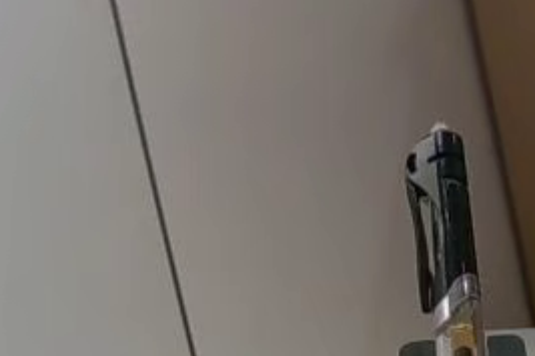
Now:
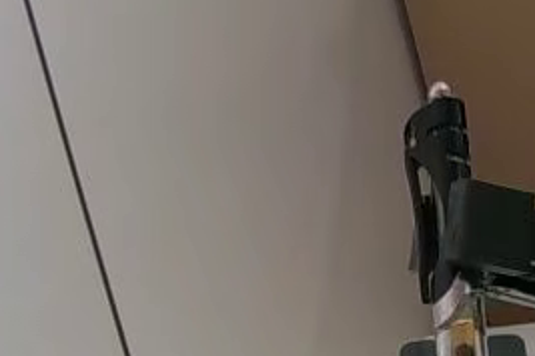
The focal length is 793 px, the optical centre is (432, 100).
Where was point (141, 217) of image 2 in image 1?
[207, 200]
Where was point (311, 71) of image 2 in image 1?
[376, 62]
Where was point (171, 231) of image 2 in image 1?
[235, 215]
